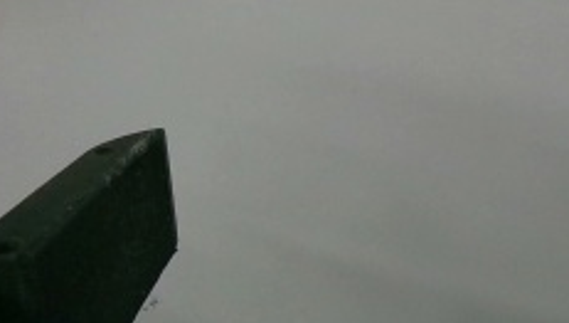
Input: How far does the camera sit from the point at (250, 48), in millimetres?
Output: ~188 mm.
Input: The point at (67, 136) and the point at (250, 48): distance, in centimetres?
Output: ~6.3 cm.
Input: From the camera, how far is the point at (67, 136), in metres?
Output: ~0.172 m.
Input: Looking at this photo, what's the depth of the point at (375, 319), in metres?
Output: ~0.128 m.
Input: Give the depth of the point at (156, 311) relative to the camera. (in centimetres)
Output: ~13.6 cm.
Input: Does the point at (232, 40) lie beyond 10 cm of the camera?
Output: Yes.
